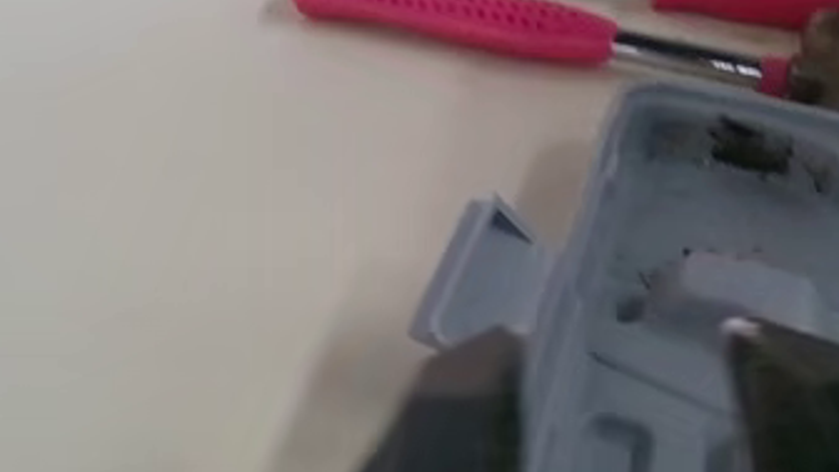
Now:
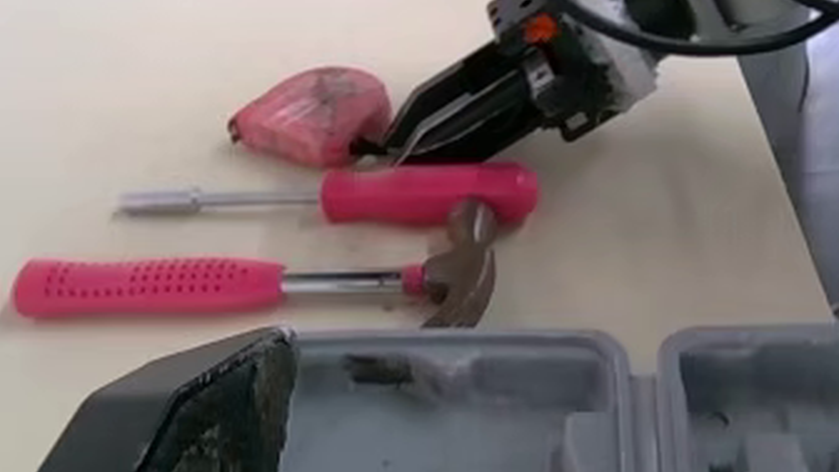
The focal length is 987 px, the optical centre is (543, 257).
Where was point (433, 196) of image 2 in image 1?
[786, 2]
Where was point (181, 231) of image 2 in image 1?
out of view
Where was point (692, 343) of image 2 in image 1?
out of view
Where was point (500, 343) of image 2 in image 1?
out of view
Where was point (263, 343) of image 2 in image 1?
on the gripper
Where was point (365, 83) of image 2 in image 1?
out of view
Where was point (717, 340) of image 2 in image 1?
out of view
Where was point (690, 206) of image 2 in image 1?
out of view
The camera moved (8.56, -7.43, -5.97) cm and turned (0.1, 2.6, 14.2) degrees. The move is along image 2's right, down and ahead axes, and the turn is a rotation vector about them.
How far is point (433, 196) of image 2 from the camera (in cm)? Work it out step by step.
In image 1: (786, 2)
Lens distortion: small
Without the rotation = (786, 2) rotated by (-0.1, -2.6, -14.2) degrees = (671, -40)
Disparity in x = 671 − 433 = 238 px
Pixels from centre = 671 − 543 = 128 px
Depth = (focal length × move right − pixels from centre × move ahead) / disparity = (987 × 8.56 − 128 × (-5.97)) / 238 = (8448.72 − (-764.16)) / 238 = 9212.88 / 238 = 38.7 cm
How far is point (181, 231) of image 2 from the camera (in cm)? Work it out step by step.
In image 1: out of view, so can't triangulate
Depth ≈ 40.0 cm
